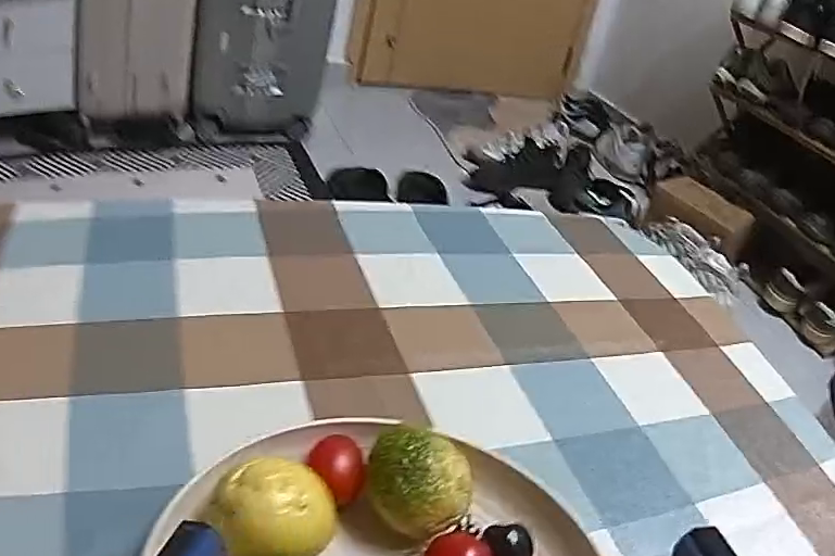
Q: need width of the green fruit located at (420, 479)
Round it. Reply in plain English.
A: The span of the green fruit located at (420, 479) from edge to edge is 5 cm.
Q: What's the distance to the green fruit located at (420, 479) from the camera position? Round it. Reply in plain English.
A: Seen from the camera, the green fruit located at (420, 479) lies at a depth of 30 cm.
